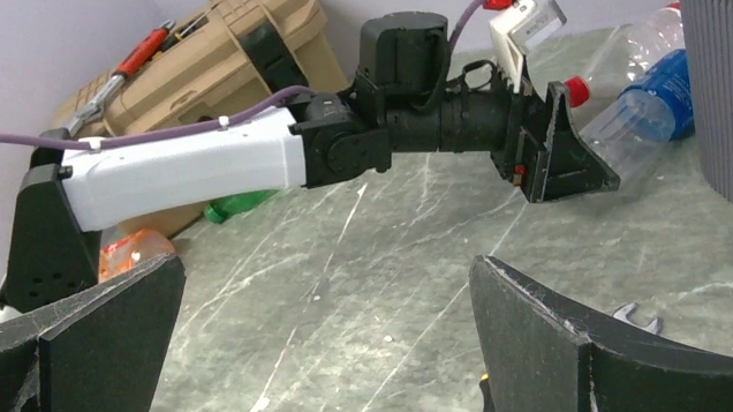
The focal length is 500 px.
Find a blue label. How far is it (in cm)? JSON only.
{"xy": [664, 82], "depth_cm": 46.9}
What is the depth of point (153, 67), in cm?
70.4
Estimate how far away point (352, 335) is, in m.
0.512
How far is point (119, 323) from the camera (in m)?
0.109
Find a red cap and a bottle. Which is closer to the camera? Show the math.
Red cap: pixel (582, 91), depth: about 54.7 cm
Bottle: pixel (647, 118), depth: about 46.2 cm
Compare the depths: 46.2 < 54.7
Answer: bottle
